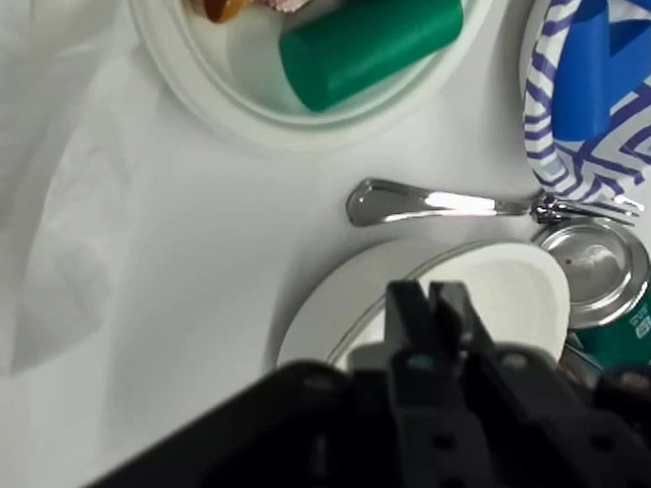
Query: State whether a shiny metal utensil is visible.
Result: Yes, it is visible.
Query: The silver fork near (x=445, y=204) — depth? Reply in plain English.
Result: 0.352 m or so.
Query: Between the green can near (x=628, y=324) and the shallow round white bowl near (x=286, y=135), what's closest to the camera? Reply in plain English.
Result: Pretty sure it's the shallow round white bowl.
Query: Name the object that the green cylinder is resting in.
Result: A white plate or bowl
Query: Depth reading at the point at (x=91, y=361)? Reply in plain English.
Result: That's 0.276 m.
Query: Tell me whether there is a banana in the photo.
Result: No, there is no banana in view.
Query: What is the distance between the silver fork near (x=445, y=204) and the point at (x=508, y=260), measured point to point? Reply in plain English.
Result: I get 0.072 m.
